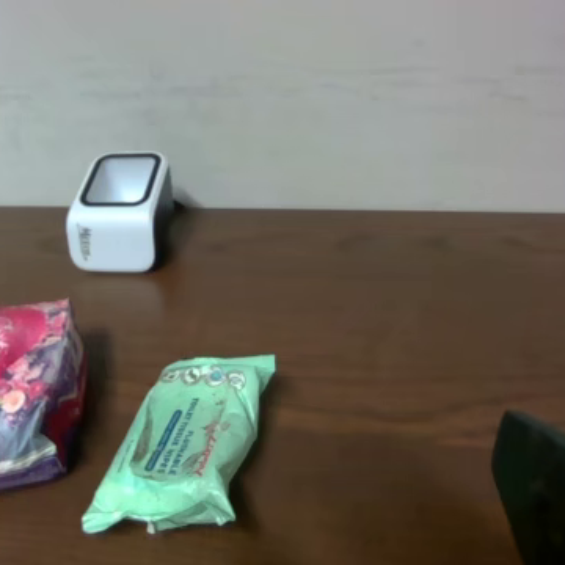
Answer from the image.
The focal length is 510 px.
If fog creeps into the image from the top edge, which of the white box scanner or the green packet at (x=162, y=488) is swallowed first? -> The white box scanner.
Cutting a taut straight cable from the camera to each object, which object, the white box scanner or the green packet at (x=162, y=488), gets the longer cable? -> The white box scanner.
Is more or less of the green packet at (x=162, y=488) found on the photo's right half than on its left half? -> Less.
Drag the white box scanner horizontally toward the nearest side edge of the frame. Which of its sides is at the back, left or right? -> Right.
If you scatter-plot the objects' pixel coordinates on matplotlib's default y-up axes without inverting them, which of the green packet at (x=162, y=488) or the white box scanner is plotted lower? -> The white box scanner.
